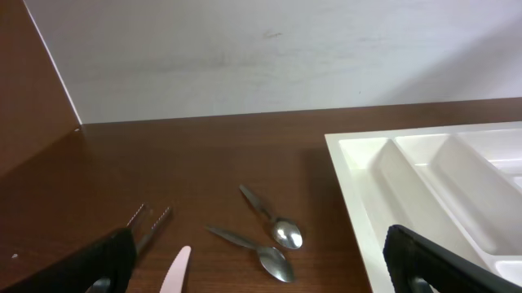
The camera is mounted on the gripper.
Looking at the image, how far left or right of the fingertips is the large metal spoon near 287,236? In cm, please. Maybe 2.9 centimetres right.
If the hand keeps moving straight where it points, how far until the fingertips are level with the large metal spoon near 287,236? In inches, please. About 5.9 inches.
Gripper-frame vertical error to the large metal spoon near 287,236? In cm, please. It's 14.6 centimetres down.
